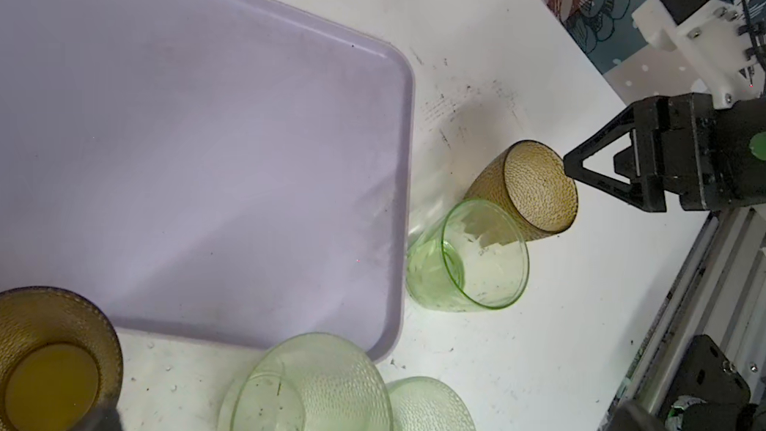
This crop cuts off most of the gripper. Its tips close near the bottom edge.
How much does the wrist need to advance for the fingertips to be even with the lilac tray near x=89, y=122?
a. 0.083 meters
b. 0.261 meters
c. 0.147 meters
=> b
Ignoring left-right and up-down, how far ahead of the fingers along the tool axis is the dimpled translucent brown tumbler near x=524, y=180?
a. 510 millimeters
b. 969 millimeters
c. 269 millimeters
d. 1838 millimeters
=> c
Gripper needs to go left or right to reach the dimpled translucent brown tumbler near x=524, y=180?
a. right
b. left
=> a
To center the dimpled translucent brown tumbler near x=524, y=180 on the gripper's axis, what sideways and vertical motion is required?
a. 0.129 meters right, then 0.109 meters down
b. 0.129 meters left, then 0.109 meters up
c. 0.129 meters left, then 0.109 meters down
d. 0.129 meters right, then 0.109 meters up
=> a
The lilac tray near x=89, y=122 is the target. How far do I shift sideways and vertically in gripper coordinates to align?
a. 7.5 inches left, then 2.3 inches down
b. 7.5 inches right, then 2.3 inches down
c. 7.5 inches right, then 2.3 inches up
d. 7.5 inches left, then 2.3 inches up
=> a
